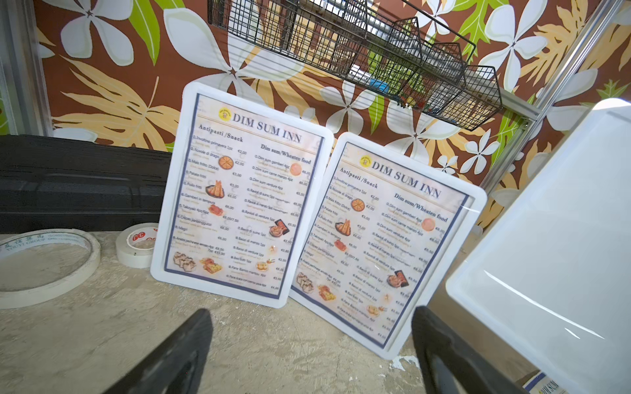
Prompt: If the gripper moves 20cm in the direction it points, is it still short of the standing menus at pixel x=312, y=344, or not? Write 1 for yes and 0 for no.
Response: 0

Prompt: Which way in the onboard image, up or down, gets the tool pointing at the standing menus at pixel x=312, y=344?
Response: down

